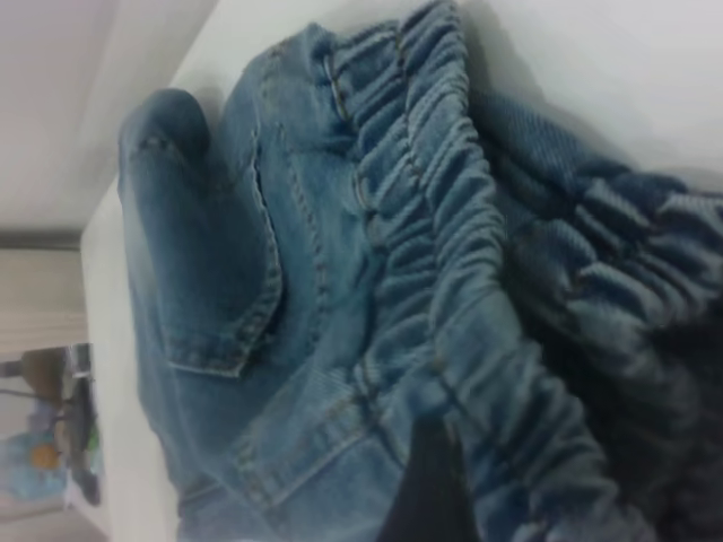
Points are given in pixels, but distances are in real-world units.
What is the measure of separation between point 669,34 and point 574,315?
0.207 ft

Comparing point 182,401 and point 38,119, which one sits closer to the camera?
point 182,401

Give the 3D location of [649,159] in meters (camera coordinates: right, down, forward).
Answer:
(0.063, -0.025, 0.149)

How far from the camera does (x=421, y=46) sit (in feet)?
0.604

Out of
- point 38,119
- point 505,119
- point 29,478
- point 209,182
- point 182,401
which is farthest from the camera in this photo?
point 29,478

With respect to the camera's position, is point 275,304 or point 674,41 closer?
point 674,41

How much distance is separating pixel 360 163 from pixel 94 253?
0.697 meters

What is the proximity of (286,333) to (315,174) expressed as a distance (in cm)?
6.6

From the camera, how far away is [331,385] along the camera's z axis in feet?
0.528

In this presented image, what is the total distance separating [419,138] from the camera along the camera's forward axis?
0.170 metres

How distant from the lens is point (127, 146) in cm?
37.4

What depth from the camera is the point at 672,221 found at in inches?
4.99

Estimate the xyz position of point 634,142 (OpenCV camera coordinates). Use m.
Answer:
(0.061, -0.030, 0.152)

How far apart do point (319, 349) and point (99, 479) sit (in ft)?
6.193

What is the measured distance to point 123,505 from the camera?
770 mm

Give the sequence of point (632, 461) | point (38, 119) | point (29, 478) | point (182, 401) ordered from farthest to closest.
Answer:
1. point (29, 478)
2. point (38, 119)
3. point (182, 401)
4. point (632, 461)

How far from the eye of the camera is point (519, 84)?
0.182m

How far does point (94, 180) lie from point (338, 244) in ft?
2.187

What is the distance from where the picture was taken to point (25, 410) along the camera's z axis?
2.863 m

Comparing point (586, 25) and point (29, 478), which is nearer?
point (586, 25)

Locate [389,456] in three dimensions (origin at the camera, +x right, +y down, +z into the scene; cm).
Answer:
(0.7, 3.9, 14.9)

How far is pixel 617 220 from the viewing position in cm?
13.6

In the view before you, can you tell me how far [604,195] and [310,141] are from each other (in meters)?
0.111
